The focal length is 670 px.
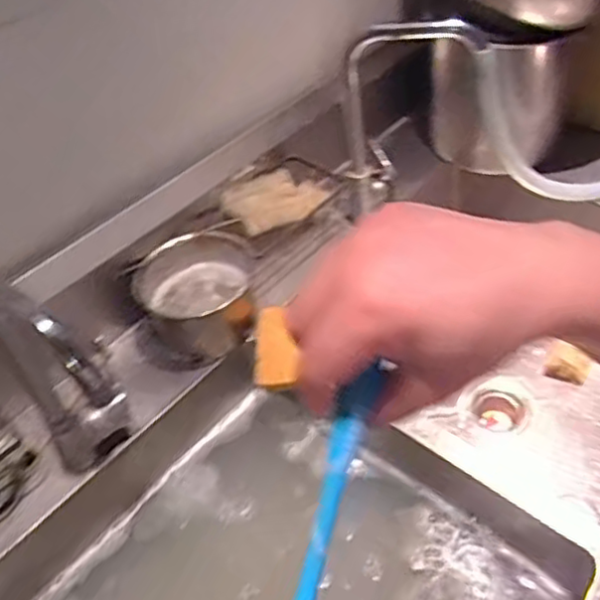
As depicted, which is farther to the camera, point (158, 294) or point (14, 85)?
point (158, 294)

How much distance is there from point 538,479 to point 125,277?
70.8cm

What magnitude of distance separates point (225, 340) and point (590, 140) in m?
0.770

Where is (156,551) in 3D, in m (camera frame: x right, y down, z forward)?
(-0.171, 0.302, 0.864)

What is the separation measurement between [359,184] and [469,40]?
11.60 inches

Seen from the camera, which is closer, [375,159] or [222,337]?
[222,337]

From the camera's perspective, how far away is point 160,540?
2.870ft

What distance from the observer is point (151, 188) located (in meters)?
1.049

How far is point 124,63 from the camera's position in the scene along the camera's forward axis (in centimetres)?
98.2

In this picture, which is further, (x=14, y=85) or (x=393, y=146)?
(x=393, y=146)

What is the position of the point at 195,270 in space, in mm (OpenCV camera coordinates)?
(-150, -45, 983)

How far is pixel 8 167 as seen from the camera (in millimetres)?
840

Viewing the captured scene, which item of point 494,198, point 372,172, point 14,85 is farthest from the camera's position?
point 494,198

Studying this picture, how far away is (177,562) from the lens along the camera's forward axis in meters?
0.859

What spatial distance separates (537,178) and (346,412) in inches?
32.00

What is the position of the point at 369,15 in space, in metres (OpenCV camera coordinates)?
(0.141, -0.583, 1.316)

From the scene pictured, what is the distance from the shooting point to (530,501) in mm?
1071

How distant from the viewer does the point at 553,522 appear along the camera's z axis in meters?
1.050

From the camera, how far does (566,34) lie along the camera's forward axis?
958 mm

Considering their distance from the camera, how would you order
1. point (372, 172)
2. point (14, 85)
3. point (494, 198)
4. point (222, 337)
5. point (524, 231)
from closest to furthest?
point (524, 231), point (14, 85), point (222, 337), point (372, 172), point (494, 198)

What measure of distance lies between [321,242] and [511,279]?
0.814m

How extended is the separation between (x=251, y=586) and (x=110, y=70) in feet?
2.364

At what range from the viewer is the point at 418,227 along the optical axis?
0.298 m
